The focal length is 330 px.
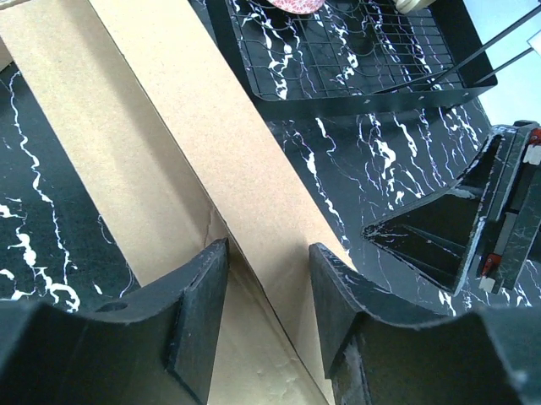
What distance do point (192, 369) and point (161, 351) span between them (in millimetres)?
23

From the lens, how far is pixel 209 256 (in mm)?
114

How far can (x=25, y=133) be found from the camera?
299 mm

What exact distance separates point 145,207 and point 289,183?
0.066 meters

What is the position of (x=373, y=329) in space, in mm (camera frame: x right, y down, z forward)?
(19, 24, 62)

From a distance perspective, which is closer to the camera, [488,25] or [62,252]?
[62,252]

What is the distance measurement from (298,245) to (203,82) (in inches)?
3.45

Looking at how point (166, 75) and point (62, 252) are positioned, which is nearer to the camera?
point (166, 75)

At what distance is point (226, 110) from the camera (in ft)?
0.502

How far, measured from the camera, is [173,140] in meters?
0.150

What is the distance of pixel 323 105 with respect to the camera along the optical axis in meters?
0.370

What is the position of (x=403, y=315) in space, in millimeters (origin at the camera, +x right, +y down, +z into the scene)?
(27, 22, 66)

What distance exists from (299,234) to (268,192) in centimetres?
2.4

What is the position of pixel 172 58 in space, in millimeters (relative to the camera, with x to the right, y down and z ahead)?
(-45, -67, 150)

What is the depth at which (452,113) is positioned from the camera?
0.539m

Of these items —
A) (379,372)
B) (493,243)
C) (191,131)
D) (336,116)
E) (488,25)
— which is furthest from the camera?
(488,25)

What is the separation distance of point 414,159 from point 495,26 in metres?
0.328

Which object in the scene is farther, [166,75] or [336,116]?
[336,116]

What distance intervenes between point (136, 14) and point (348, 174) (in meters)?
0.323

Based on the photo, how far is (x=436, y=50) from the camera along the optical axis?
56.5 centimetres

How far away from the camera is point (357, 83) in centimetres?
47.3

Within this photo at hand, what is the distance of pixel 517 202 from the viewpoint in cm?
18.0

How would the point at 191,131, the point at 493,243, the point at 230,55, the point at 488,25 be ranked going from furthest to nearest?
the point at 488,25
the point at 230,55
the point at 493,243
the point at 191,131
